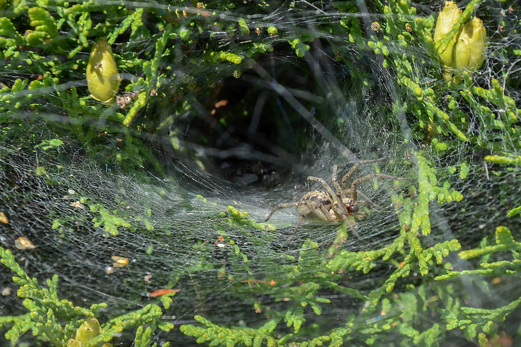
**Question:** Measure the immature cone at column 445, row 28 for me, longest side. I need it in centimetres.
**Answer:** Best guess, 1.1 cm.

**Question:** How far away from the viewer does the spider at column 334, row 198 sit, in centimetres?
**Answer:** Looks like 9.2 cm.

**Question:** what's the real distance the immature cone at column 445, row 28 to the spider at column 334, row 198
I need it in centimetres.
**Answer:** approx 3.9 cm

**Question:** Measure longest side of the spider at column 334, row 198. I need it in centimetres.
**Answer:** I'd say 3.0 cm.

**Question:** Distance of the immature cone at column 445, row 28 from the lens, in centimetres?
**Answer:** It's 7.5 cm away.

